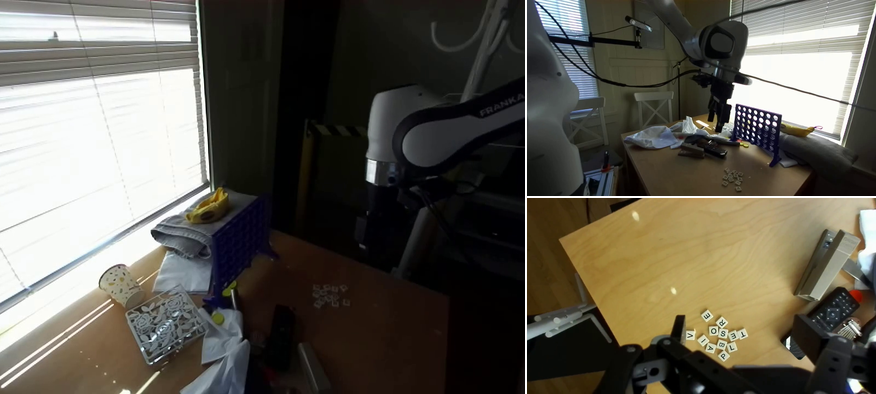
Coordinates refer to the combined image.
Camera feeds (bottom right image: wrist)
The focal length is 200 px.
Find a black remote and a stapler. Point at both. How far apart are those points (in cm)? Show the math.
Black remote: pixel (832, 314), depth: about 38.4 cm
Stapler: pixel (827, 266), depth: about 34.6 cm
Difference in the image plane: about 9.3 cm
Depth difference = 38.4 - 34.6 = 3.8 cm
Distance = sqrt(difference in the image plane^2 + depth difference^2) = sqrt(9.3^2 + 3.8^2) = 10.0 cm
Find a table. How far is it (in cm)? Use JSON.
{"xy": [649, 266], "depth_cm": 39.0}
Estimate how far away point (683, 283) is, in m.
0.398
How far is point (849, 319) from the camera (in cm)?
39.8
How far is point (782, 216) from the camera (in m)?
0.380
